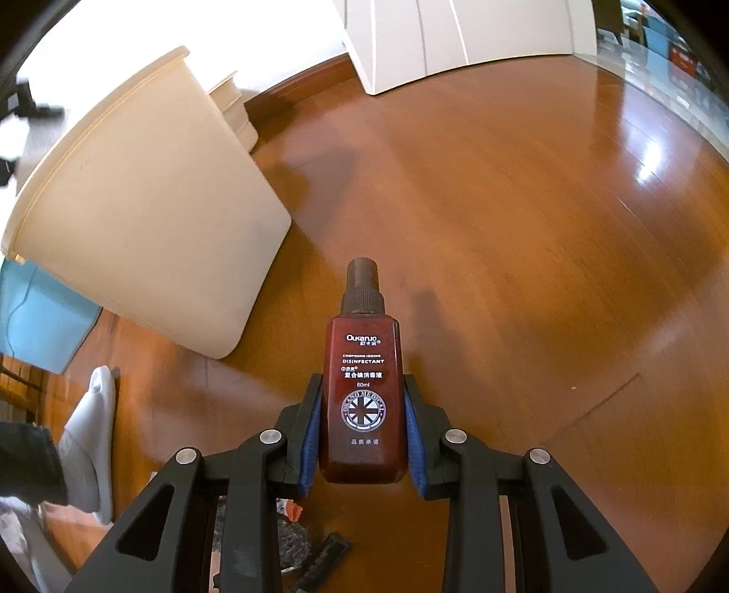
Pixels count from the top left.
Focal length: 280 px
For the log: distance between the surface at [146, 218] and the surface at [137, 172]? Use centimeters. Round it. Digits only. 4
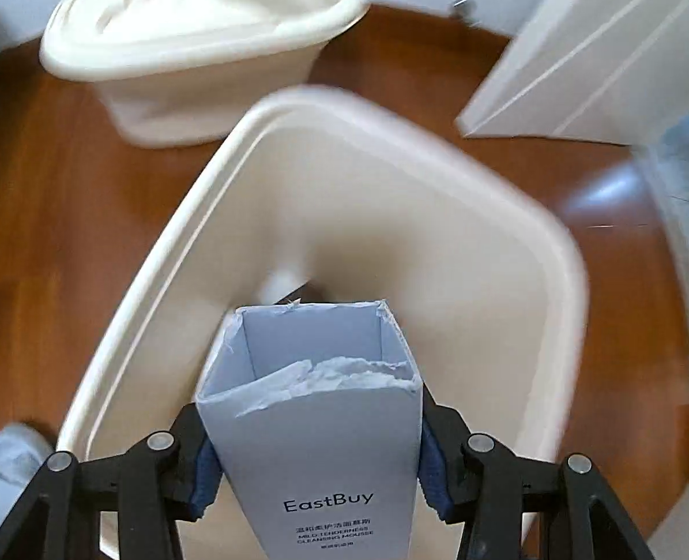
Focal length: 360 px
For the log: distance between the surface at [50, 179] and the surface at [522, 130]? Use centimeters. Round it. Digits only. 78
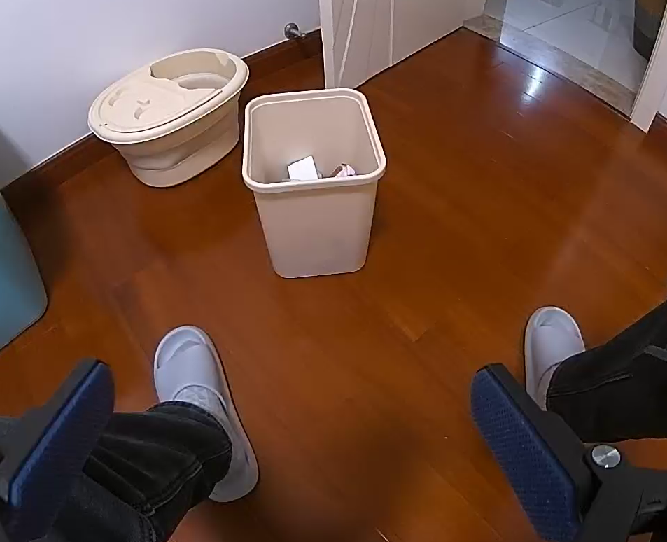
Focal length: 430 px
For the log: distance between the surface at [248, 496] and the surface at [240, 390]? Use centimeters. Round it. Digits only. 18
